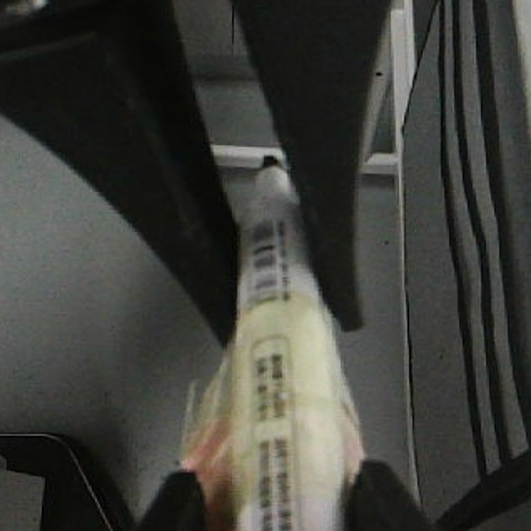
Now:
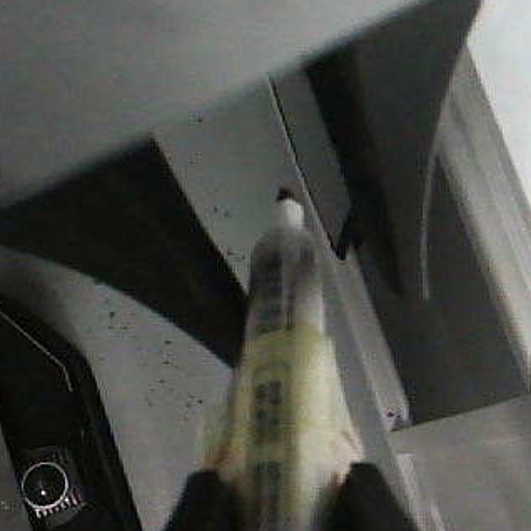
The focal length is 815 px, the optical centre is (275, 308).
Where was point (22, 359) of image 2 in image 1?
[80, 520]
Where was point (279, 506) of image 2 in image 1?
moved
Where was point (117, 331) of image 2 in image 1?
hidden
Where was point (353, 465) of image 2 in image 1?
on the gripper
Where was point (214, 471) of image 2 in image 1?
on the gripper
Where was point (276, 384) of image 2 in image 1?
moved
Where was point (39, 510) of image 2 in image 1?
out of view
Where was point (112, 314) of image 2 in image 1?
hidden
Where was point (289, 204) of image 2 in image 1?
moved
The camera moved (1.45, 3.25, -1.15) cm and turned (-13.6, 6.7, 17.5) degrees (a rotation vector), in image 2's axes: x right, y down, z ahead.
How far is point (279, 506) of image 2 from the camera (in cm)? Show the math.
Same point in image 1: it moved, so can't triangulate
Depth: about 10.5 cm
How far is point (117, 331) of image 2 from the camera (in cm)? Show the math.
Same point in image 1: hidden, so can't triangulate
Depth: about 107.3 cm
